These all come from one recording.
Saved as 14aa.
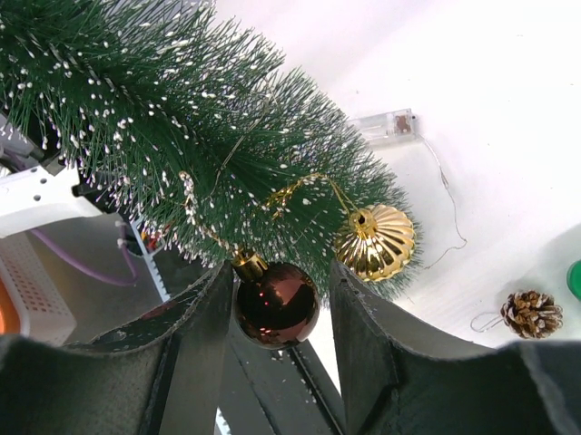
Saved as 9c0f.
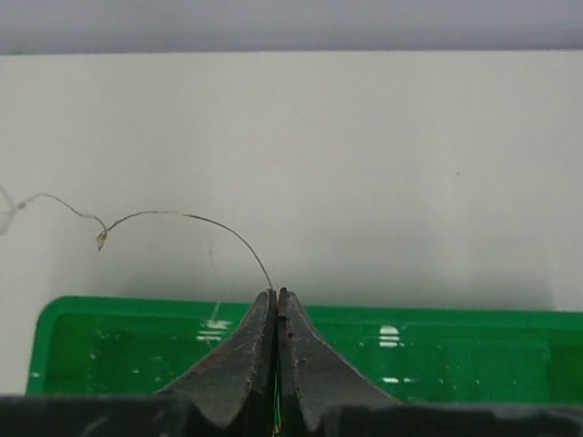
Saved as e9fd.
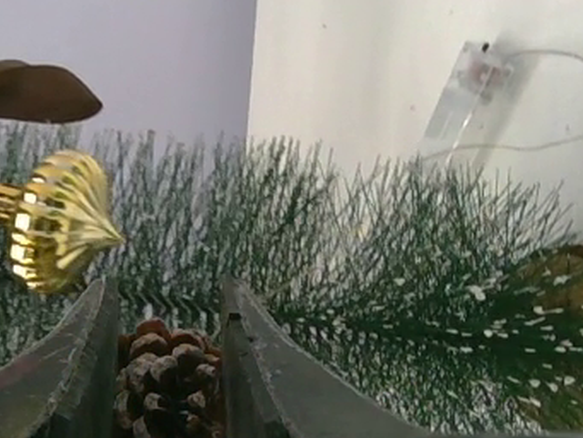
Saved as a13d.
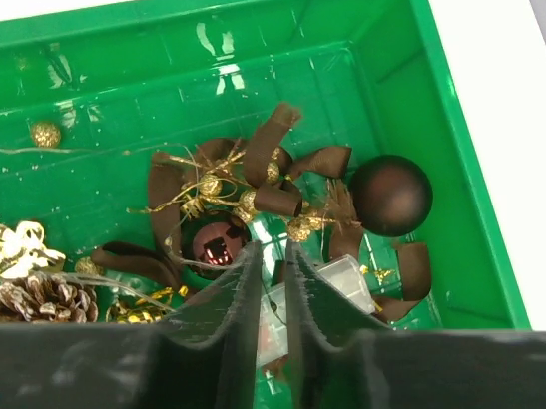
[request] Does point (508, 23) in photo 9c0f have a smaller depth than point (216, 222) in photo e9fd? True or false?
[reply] False
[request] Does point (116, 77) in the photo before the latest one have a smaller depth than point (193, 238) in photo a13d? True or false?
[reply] False
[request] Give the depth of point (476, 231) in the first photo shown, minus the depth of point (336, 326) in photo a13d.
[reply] 11.3 inches
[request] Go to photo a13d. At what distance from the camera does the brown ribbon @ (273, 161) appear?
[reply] 8.0 inches
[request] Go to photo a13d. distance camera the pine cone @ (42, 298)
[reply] 7.0 inches
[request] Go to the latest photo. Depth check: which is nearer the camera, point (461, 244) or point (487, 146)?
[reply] Point (461, 244)
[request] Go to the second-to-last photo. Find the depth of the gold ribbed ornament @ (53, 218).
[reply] 6.5 inches
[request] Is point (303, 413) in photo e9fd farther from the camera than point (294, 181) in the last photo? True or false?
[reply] False
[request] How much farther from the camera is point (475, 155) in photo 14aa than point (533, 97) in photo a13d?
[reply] 3.5 inches
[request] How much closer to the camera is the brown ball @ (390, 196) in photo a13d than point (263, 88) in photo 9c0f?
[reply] 8.4 inches
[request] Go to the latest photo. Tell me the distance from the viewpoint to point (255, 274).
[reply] 4.4 inches
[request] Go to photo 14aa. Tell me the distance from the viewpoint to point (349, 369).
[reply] 3.9 inches
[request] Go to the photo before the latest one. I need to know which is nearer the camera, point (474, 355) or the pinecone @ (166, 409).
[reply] The pinecone @ (166, 409)
